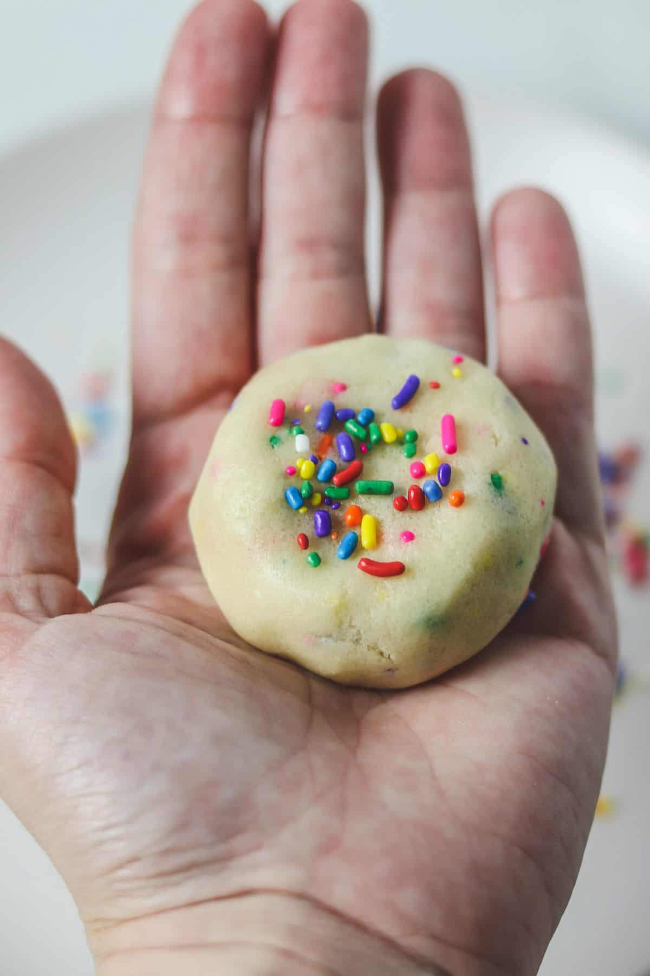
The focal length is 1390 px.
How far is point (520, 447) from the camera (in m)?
0.219
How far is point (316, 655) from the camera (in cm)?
21.1
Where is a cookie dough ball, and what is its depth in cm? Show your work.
Pixel: (374, 511)
Endpoints: (208, 580), (541, 437)
Size in pixels = sqrt((541 - 208)^2 + (580 - 437)^2) = 362 px
Actual size: about 5.6 cm
Depth = focal length * actual size / size in pixels = 1390 * 5.6 / 362 = 21.5 cm
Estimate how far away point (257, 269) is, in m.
0.269
